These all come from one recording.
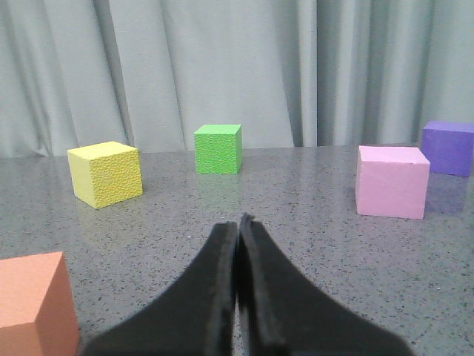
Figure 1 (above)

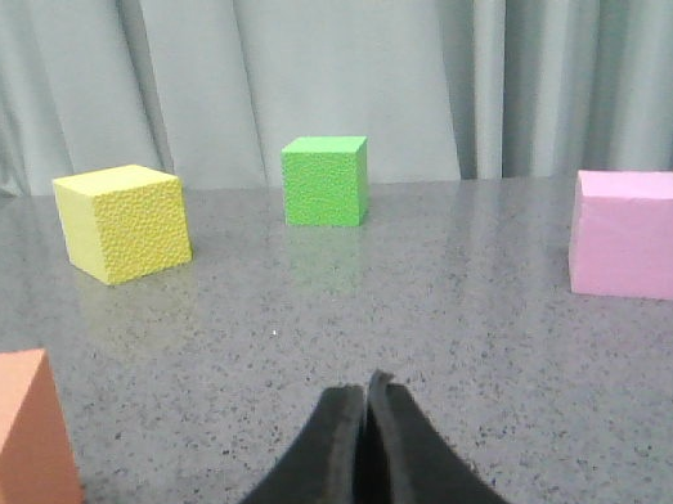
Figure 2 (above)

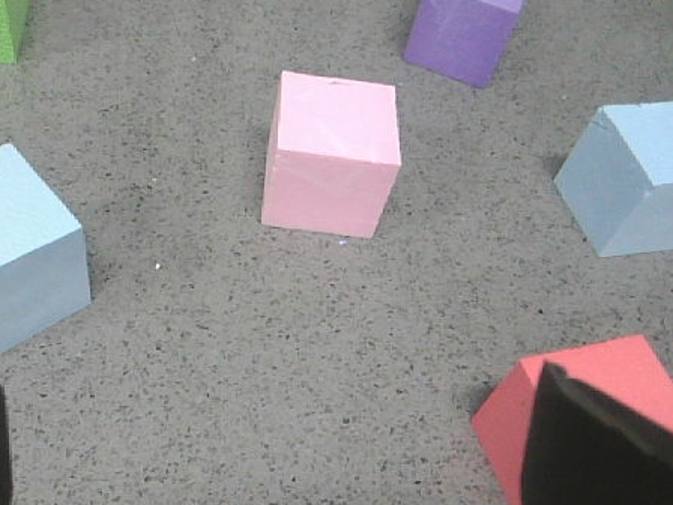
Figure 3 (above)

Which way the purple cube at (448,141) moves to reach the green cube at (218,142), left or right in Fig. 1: left.
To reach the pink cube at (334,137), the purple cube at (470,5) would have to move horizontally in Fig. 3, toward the left.
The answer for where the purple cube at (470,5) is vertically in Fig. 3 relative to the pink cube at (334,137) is up.
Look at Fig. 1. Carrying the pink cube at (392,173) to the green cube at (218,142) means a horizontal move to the left in the frame.
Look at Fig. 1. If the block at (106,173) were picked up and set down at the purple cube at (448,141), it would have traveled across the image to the right.
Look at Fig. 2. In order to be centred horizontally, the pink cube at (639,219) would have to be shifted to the left.
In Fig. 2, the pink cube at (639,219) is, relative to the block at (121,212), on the right.
